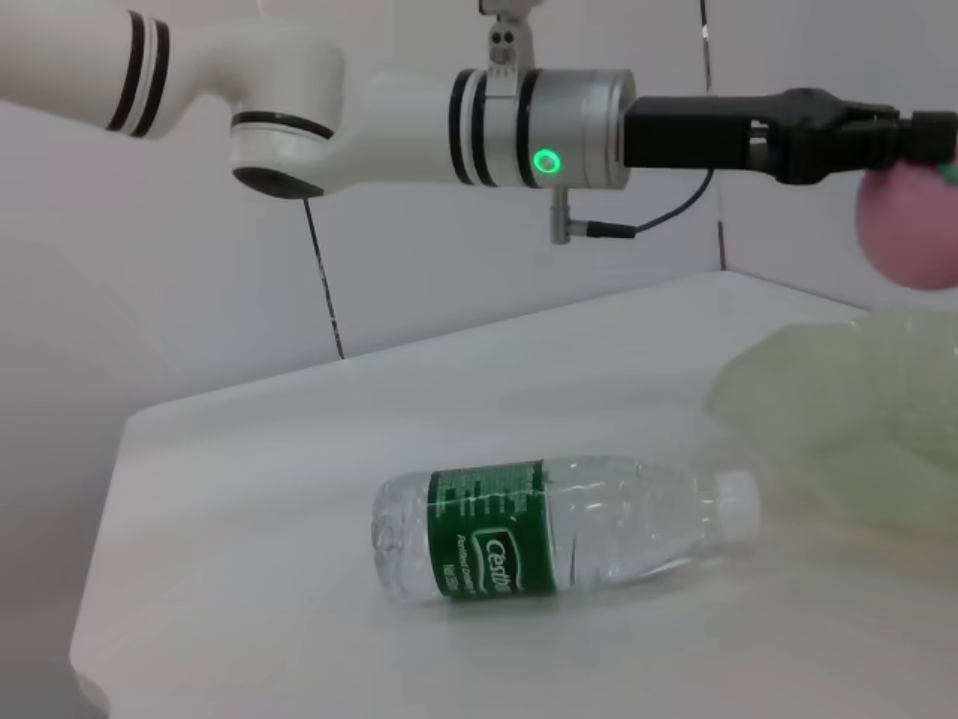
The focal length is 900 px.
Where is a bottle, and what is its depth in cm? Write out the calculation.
Position in the image: (571, 523)
Endpoints: (373, 539), (759, 510)
Apparent size = sqrt((759 - 373)**2 + (539 - 510)**2) = 387 px
Actual size ~ 17.5 cm
Distance = focal length * actual size / apparent size = 900 * 17.5 / 387 = 40.7 cm
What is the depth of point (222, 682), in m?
0.406
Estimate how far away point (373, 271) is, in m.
0.851
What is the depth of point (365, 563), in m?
0.484
